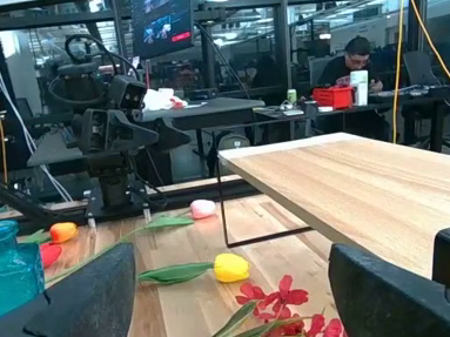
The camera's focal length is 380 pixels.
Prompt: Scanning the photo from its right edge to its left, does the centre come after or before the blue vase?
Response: Before.

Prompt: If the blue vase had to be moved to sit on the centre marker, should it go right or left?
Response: Right.

